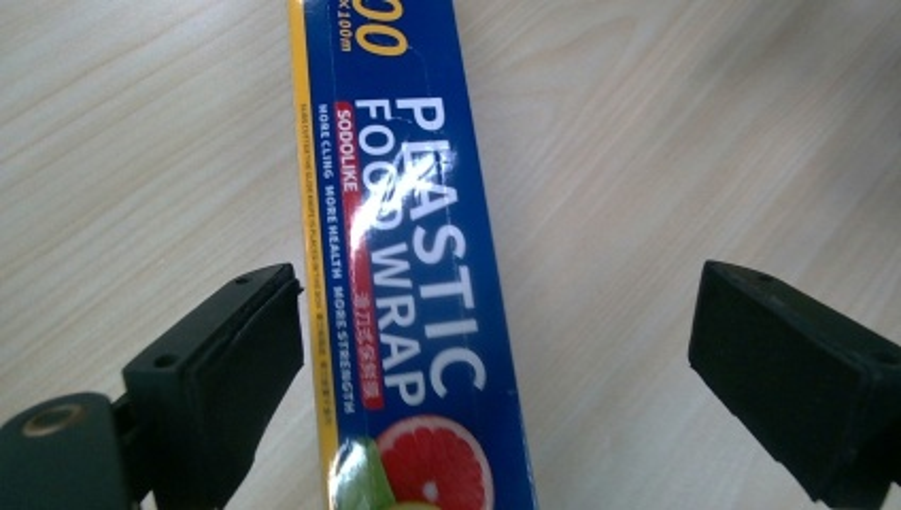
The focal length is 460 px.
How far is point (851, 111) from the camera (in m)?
0.219
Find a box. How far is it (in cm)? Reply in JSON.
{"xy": [426, 264], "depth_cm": 12.5}
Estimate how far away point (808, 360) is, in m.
0.068
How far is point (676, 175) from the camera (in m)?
0.200
